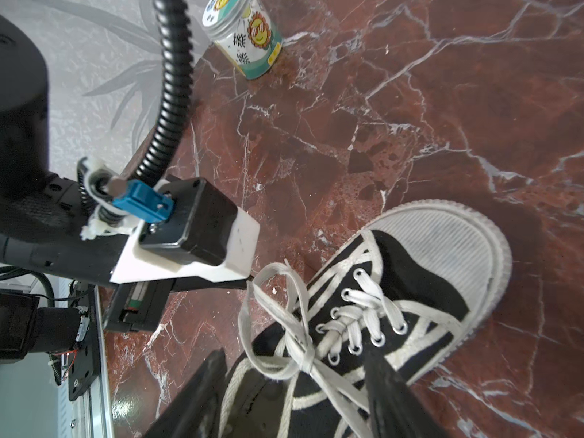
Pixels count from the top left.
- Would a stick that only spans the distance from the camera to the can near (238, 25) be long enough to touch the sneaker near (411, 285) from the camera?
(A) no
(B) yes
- (B) yes
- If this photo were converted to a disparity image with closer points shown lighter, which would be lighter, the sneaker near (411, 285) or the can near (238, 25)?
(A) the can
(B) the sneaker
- (B) the sneaker
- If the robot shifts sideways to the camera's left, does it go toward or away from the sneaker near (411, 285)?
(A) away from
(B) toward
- (A) away from
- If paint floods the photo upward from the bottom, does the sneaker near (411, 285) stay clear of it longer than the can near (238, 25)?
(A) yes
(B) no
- (B) no
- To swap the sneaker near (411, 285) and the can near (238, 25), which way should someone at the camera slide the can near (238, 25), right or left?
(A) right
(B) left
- (A) right
